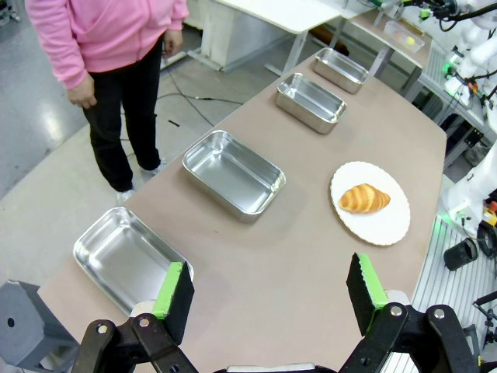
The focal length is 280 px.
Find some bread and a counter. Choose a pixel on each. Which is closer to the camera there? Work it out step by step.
Bread: at (364, 198), depth: about 57.3 cm
Counter: at (264, 257), depth: about 51.1 cm
Comparison: 51.1 < 57.3
Closer: counter
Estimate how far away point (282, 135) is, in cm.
68.3
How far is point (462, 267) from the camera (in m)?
0.77
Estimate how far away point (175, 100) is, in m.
1.91
